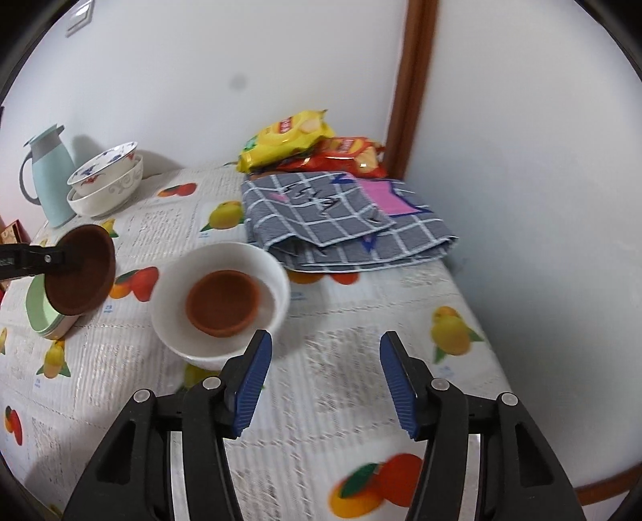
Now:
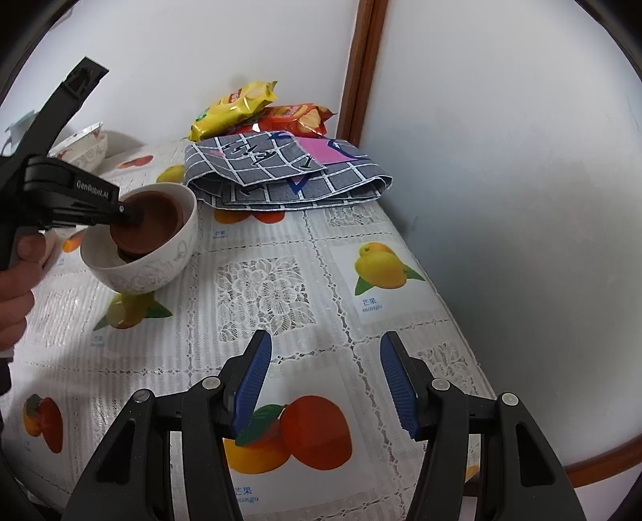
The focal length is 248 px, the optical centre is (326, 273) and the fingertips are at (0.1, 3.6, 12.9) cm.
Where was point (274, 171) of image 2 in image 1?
[345, 225]
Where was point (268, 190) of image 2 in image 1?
[343, 249]
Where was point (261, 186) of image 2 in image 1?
[336, 245]
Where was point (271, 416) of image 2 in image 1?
[370, 472]
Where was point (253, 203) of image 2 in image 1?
[331, 264]
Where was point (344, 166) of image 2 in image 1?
[410, 220]
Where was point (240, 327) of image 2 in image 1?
[336, 398]
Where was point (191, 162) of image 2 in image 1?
[259, 213]
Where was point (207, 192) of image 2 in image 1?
[280, 250]
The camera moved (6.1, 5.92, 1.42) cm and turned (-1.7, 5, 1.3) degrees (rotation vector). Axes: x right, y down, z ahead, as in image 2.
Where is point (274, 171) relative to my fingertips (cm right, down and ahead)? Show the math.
Same point in image 1: (345, 225)
Lens distortion: too large to triangulate
Estimated depth ~ 28.6 cm
Right of the camera ~ -6.5 cm
Down from the camera ~ -12.8 cm
Offset = (right, down, depth) - fingertips = (-6.5, -12.8, 28.6) - (0.1, 3.6, 12.9) = (-6.6, -16.4, 15.7) cm
If I closed now, would that point be between the fingertips? no
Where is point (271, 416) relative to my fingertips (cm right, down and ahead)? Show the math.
Same point in image 1: (370, 472)
Lens distortion: too large to triangulate
Estimated depth ~ 14.0 cm
Right of the camera ~ -3.6 cm
Down from the camera ~ 9.3 cm
Offset = (right, down, depth) - fingertips = (-3.6, 9.3, 14.0) - (0.1, 3.6, 12.9) = (-3.7, 5.7, 1.1) cm
If I closed now, would that point be between the fingertips? no
